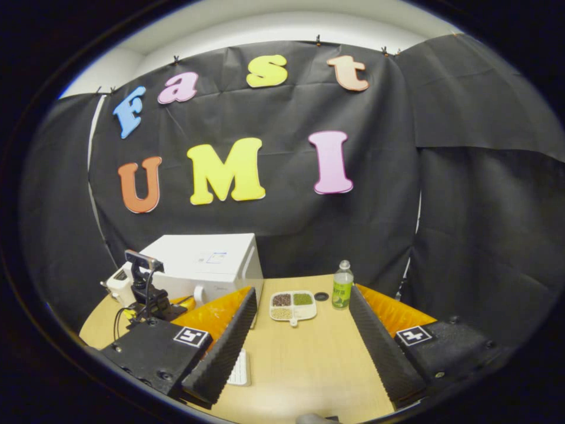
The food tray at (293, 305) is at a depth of 0.588 metres.
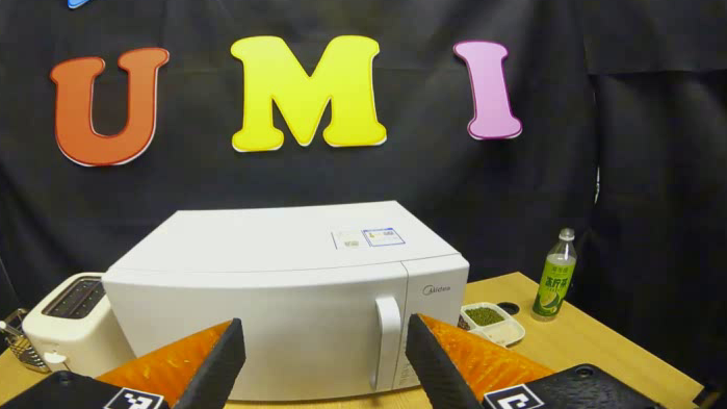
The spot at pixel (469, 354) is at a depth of 0.112 metres.
